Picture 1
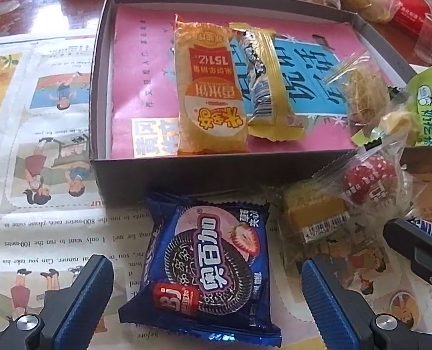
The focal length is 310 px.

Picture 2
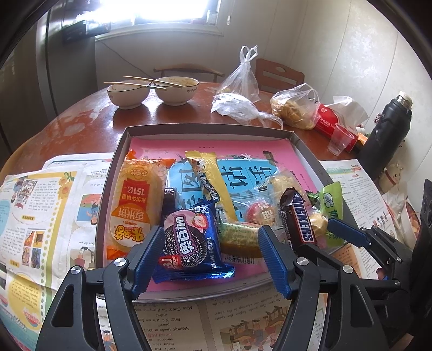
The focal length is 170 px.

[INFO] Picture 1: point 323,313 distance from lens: 4 in
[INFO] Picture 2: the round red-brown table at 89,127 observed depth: 11 in
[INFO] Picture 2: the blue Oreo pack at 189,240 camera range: 5 in
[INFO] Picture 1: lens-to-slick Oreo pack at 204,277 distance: 5 in
